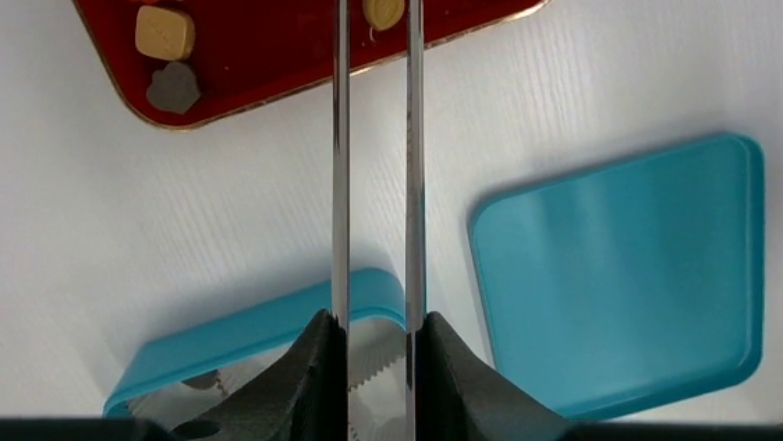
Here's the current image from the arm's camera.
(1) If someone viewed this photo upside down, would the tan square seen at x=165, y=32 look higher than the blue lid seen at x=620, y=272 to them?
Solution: No.
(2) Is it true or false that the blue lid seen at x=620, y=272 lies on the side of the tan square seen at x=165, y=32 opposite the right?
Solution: False.
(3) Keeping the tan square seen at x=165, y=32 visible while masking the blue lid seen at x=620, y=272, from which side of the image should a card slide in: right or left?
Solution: Right.
